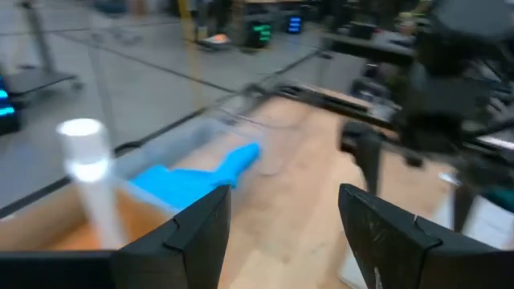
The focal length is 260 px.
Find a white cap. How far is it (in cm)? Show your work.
Position in the image: (81, 132)
Edges: (77, 119), (90, 163)
Size in the image = sqrt((90 - 77)^2 + (163 - 119)^2) = 46 px
True size ≈ 3.6 cm
Depth = focal length * true size / size in the image = 260 * 3.6 / 46 = 20.3 cm
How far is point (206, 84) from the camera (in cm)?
321.1
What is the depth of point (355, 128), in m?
0.296
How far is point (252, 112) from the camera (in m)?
0.685
